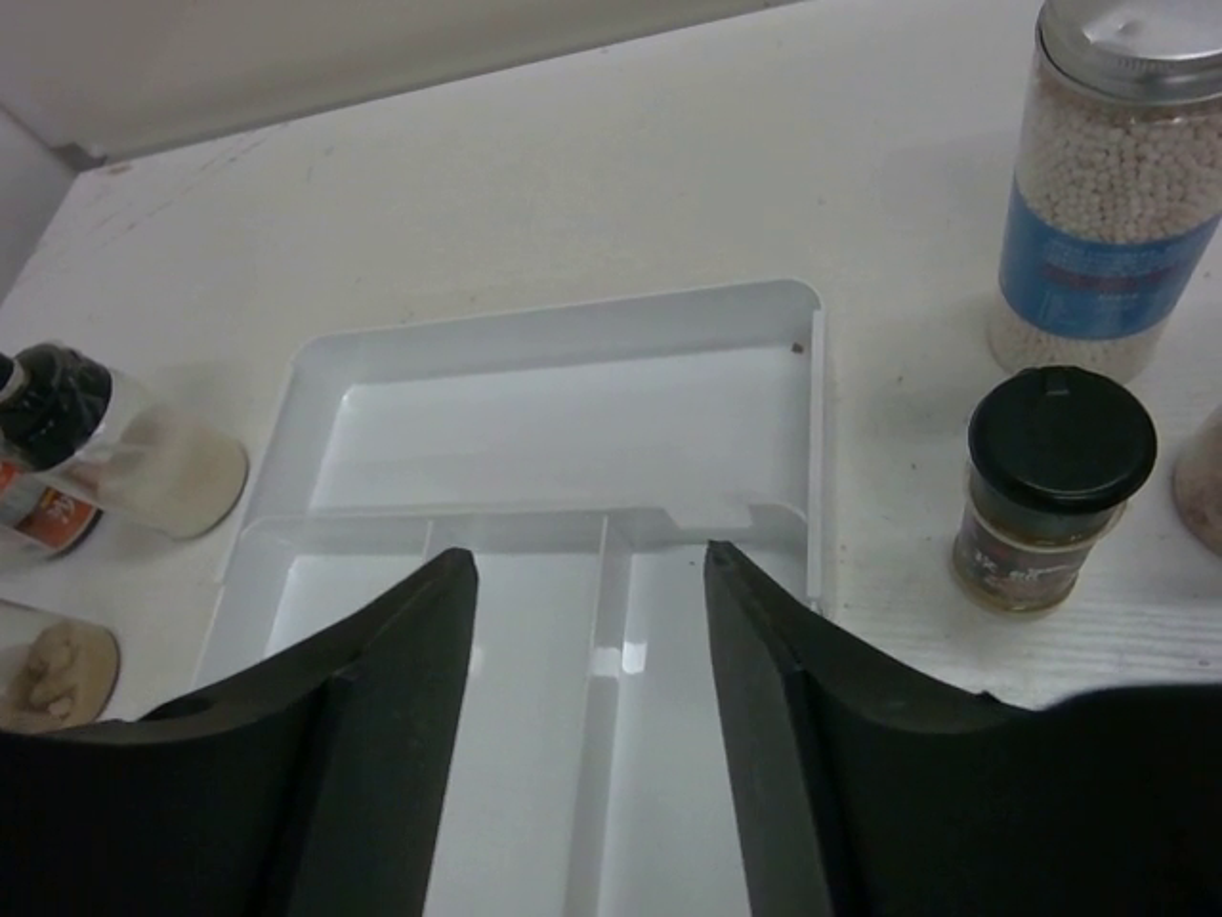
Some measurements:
[request] What's the grasp width for the black-capped jar at (1062, 444) in inches?
[reply] about 1.6 in
[request] what is distance of the black-capped jar at (1062, 444) to the camera
(in inches)
[reply] about 7.2 in
